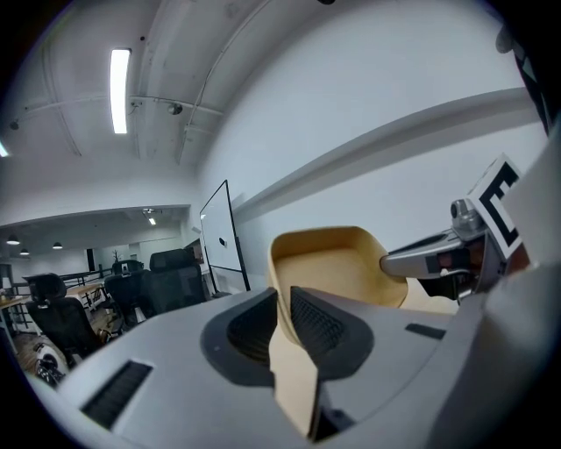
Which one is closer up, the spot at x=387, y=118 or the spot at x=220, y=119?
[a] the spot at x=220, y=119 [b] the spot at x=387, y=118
[b] the spot at x=387, y=118
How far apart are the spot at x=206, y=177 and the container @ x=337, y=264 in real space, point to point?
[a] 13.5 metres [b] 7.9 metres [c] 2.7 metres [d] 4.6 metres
[c] 2.7 metres
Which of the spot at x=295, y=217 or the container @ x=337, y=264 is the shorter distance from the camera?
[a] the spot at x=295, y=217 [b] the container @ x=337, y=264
[b] the container @ x=337, y=264
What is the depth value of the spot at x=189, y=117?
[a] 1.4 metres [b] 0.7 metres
[a] 1.4 metres
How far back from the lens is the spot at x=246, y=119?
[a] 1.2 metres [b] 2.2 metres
[a] 1.2 metres
